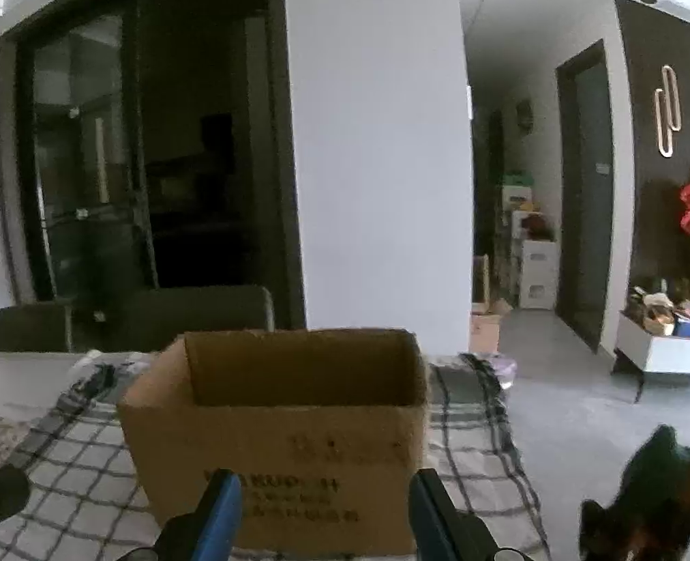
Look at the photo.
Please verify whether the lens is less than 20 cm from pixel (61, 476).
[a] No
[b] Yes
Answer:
a
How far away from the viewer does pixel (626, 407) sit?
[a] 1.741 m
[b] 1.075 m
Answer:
a
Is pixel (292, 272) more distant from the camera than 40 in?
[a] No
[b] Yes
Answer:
b
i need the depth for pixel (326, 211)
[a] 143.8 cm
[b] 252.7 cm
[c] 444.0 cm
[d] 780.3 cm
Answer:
a
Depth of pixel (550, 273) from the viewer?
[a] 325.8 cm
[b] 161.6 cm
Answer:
a
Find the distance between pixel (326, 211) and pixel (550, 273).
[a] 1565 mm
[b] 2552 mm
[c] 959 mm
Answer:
b
